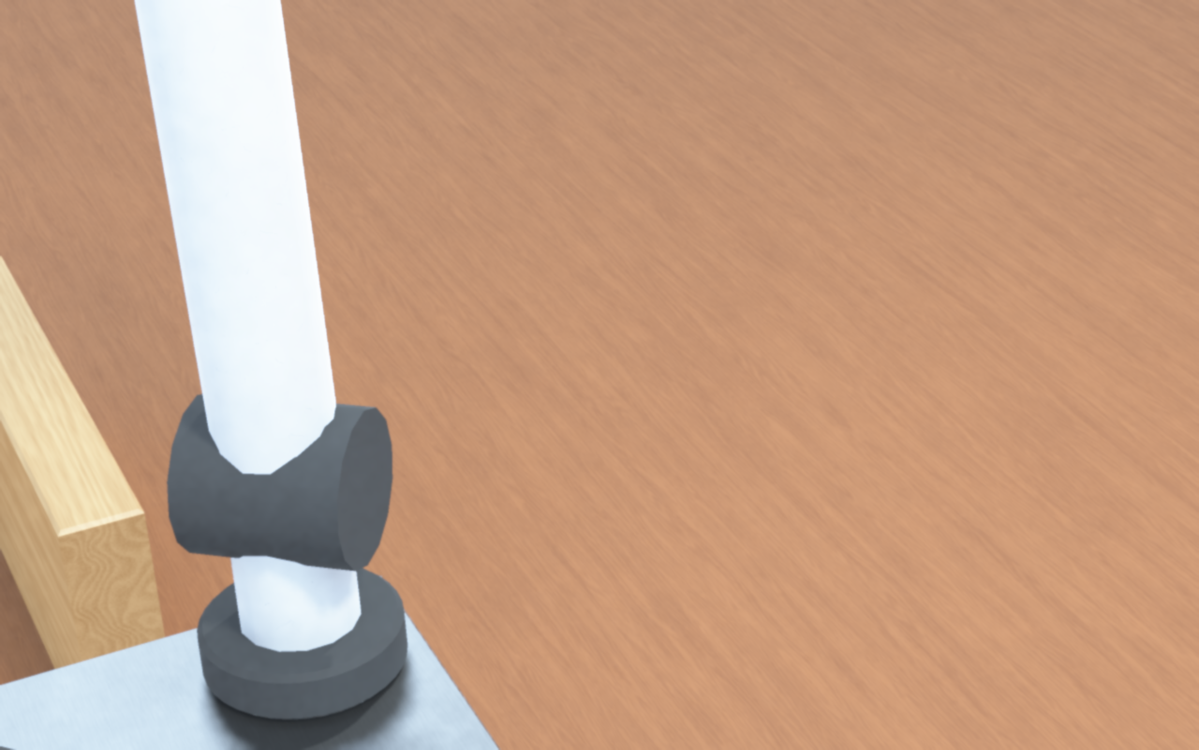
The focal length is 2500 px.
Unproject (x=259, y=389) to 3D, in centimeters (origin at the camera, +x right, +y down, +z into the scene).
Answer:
(-19.8, 0.8, 145.9)

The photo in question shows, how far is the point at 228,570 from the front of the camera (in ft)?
9.145

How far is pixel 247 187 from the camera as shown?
4.559ft

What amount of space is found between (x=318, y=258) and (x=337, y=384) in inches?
13.95

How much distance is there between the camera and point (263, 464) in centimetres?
148.8

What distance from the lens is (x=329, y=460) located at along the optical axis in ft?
4.869

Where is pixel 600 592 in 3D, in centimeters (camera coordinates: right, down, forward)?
(0.2, 23.7, 271.6)

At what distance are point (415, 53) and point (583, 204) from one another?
642 millimetres

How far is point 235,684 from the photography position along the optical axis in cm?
155.1

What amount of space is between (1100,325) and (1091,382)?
0.145 meters

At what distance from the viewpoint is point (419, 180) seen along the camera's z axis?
3639 mm

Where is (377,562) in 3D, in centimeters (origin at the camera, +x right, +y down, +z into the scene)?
(-24.7, 21.0, 278.6)

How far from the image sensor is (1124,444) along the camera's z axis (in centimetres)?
292.6

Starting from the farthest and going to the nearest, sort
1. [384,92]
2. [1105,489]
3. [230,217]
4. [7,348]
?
[384,92] → [1105,489] → [7,348] → [230,217]

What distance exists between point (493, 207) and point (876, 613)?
111.1 centimetres

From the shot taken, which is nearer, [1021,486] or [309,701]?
[309,701]

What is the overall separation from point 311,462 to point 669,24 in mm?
2711

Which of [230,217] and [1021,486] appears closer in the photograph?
[230,217]

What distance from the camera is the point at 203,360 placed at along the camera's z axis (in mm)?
1466

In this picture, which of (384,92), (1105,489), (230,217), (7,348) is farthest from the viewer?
(384,92)

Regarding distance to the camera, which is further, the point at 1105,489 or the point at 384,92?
the point at 384,92

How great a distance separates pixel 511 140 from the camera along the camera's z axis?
374.5cm

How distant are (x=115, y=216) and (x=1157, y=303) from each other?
1466mm
